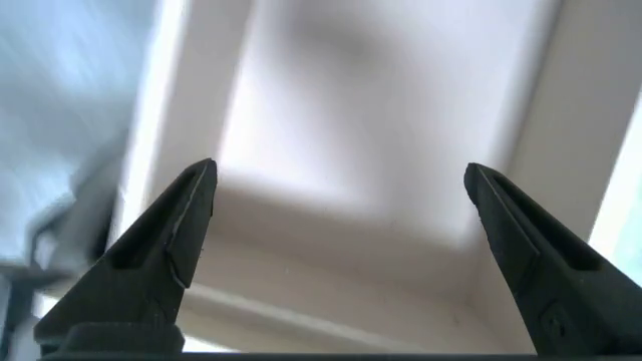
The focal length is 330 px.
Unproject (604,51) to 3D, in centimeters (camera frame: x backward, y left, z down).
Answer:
(-24.7, -21.6, -9.7)

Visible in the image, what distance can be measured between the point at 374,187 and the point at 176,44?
0.779 feet

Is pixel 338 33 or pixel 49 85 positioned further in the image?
pixel 49 85

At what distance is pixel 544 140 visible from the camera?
29.5 cm

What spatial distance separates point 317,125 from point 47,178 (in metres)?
0.752

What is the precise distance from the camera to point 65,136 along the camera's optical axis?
737 millimetres

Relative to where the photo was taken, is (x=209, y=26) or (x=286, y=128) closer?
(x=209, y=26)

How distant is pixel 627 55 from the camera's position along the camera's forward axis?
22.5 cm

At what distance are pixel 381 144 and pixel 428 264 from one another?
147mm

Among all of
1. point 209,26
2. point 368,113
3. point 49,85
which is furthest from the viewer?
point 49,85

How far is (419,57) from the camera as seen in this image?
0.341 meters

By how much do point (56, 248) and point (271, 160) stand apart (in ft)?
1.370

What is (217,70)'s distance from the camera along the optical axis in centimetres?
29.2

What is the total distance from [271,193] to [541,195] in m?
0.263

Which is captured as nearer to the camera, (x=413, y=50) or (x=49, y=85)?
(x=413, y=50)

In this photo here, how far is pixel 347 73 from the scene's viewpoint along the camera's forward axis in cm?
34.6

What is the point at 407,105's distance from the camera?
1.138 feet

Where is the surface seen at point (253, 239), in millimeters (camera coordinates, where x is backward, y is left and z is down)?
(-385, 78, 71)

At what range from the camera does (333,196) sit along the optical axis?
1.219 feet

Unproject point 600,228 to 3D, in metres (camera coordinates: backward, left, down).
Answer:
(-0.219, -0.190, 0.033)

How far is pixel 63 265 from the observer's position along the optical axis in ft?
1.651

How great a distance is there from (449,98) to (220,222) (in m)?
0.288

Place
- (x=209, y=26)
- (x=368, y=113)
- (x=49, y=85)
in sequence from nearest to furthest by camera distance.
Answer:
(x=209, y=26) → (x=368, y=113) → (x=49, y=85)
